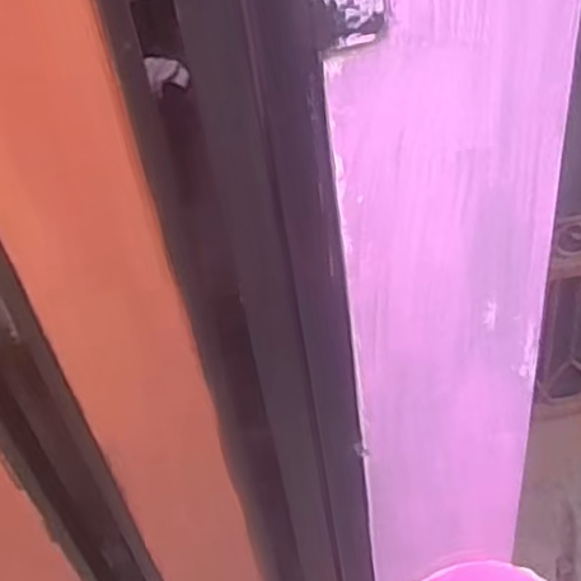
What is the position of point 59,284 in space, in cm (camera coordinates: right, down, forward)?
(-15.3, -0.4, 55.4)

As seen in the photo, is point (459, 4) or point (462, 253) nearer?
point (459, 4)

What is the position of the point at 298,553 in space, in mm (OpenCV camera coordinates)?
(10, 285, 851)

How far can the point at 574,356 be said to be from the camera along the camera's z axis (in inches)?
72.32

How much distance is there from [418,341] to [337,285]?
0.09 metres

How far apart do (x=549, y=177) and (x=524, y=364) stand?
194 mm

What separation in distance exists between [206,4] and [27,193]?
0.541 feet

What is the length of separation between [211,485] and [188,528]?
0.238 feet

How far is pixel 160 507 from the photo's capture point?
29.65 inches

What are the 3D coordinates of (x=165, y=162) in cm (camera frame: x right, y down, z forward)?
(-7.7, -8.1, 51.6)

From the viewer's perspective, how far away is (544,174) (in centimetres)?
54.1

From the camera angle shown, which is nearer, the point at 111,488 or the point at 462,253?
the point at 462,253

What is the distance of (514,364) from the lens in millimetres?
667

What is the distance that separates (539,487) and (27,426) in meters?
1.42

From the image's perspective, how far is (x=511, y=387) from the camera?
0.69 m

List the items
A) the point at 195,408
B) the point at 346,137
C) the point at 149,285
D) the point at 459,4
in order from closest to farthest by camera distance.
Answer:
1. the point at 459,4
2. the point at 346,137
3. the point at 149,285
4. the point at 195,408

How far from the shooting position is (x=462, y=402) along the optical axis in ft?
2.24

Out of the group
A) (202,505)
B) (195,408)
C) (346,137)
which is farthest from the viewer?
(202,505)

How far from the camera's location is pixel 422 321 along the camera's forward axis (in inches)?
24.17

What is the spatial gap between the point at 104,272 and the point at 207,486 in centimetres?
27.0

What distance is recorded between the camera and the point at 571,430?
186.2 centimetres

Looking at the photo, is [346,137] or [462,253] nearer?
[346,137]

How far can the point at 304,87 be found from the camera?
1.576 feet
